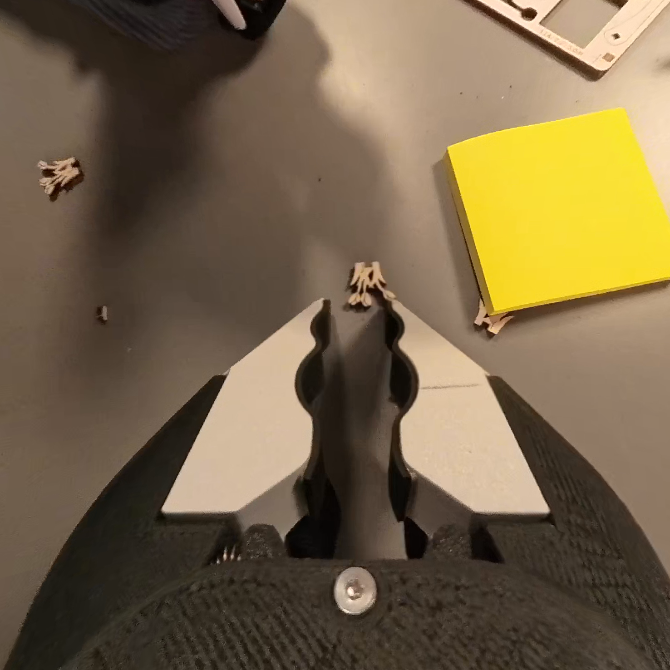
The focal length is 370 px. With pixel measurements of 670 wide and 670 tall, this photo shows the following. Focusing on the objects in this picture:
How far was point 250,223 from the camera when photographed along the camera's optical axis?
0.17 m

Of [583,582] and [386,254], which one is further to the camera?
[386,254]

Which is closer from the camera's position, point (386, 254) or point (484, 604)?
point (484, 604)

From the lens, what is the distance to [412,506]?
7.2 centimetres

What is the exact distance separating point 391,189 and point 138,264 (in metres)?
0.12

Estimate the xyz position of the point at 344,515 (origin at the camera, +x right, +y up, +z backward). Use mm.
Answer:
(5, -70, -142)

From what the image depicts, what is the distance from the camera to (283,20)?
19.2 centimetres

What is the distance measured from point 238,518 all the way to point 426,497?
0.03 meters

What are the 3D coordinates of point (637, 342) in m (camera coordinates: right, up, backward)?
(0.121, -0.003, -0.137)

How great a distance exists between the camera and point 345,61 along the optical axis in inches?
7.16

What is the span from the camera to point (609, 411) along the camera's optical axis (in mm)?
134

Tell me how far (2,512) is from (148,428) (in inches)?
2.71

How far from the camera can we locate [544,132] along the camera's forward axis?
151 millimetres

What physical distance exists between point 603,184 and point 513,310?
66 mm

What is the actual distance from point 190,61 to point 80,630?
0.23 m

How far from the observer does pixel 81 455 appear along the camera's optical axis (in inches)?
6.37

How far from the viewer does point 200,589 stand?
5.1 cm

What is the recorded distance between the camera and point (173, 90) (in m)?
0.19

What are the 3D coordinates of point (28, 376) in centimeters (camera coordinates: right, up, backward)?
(-13.5, -1.8, -17.3)
